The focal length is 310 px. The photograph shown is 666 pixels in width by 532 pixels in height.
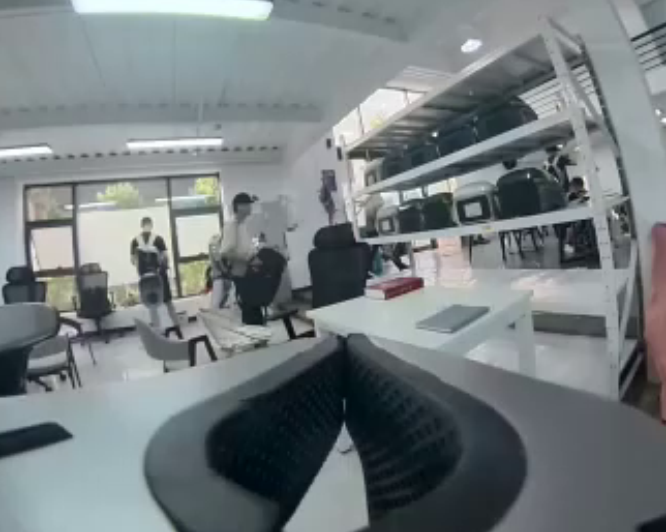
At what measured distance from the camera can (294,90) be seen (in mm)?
3566

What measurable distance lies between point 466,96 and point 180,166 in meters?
5.221

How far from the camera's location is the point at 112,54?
2.141 m

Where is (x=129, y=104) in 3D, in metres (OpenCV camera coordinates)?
(-2.582, -1.861, 3.138)

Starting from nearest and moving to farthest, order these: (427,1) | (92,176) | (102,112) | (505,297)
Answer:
(505,297) → (427,1) → (102,112) → (92,176)

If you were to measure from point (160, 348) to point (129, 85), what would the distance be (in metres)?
2.837

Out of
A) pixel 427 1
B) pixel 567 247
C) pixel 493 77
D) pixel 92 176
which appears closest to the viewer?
pixel 493 77

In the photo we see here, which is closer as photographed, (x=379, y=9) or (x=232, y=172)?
(x=379, y=9)

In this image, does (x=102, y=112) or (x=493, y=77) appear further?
(x=102, y=112)

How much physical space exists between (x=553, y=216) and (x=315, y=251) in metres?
1.642

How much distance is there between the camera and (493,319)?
1071mm

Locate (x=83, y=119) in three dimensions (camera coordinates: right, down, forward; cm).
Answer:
(-310.2, -160.8, 295.9)

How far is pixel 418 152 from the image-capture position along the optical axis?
85.06 inches

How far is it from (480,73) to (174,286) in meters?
5.875

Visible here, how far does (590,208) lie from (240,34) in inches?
116.13

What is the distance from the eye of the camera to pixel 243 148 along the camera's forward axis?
5650 mm

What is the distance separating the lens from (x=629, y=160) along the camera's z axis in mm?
1238

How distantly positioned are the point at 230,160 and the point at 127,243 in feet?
8.136

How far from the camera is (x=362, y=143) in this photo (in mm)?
2679

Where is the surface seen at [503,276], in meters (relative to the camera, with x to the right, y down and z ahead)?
(1.233, 0.118, 2.149)

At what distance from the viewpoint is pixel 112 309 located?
4.955 m

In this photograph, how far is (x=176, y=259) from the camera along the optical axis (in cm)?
563.2

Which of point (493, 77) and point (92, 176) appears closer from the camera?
point (493, 77)
